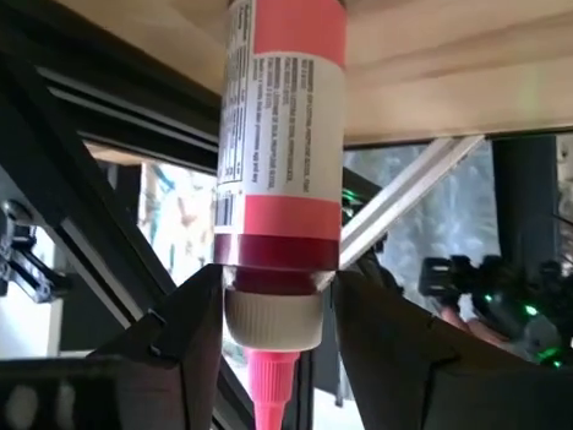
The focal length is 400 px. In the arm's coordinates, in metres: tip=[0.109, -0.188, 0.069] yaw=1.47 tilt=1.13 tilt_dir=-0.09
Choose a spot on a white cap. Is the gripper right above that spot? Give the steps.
White cap: pixel (272, 319)
Spot straight below the gripper: (282, 282)
Gap right in the picture ≈ -0.004 m
Gap up in the picture ≈ 0.010 m, after correcting for the viewing angle (in raw pixels, the point is below the landing spot)
Picture right, in the arm's axes = (cos(yaw), sin(yaw)) = (cos(1.47), sin(1.47)) = (0.101, 0.995)
Picture up, in the arm's axes = (-sin(yaw), cos(yaw)) = (-0.995, 0.101)
Move = gap right · picture right + gap up · picture up = -0.004 · (0.101, 0.995) + 0.010 · (-0.995, 0.101) = (-0.010, -0.003) m
New position = tip + move = (0.109, -0.188) + (-0.010, -0.003) = (0.099, -0.191) m
Distance to move = √((-0.010)² + (-0.003)²) = 0.010 m
Lined up (within 0.02 m)? 0.010 < 0.02, so yes
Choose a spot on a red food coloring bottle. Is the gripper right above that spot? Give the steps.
Red food coloring bottle: pixel (287, 124)
Spot straight below the gripper: (282, 282)
Gap right in the picture ≈ 0.001 m
Gap up in the picture ≈ 0.011 m
Picture right, in the arm's axes = (cos(yaw), sin(yaw)) = (cos(1.47), sin(1.47)) = (0.101, 0.995)
Picture up, in the arm's axes = (-sin(yaw), cos(yaw)) = (-0.995, 0.101)
Move = gap right · picture right + gap up · picture up = 0.001 · (0.101, 0.995) + 0.011 · (-0.995, 0.101) = (-0.011, 0.002) m
New position = tip + move = (0.109, -0.188) + (-0.011, 0.002) = (0.098, -0.186) m
Distance to move = √((-0.011)² + 0.002²) = 0.011 m
Lined up (within 0.02 m)? 0.011 < 0.02, so yes
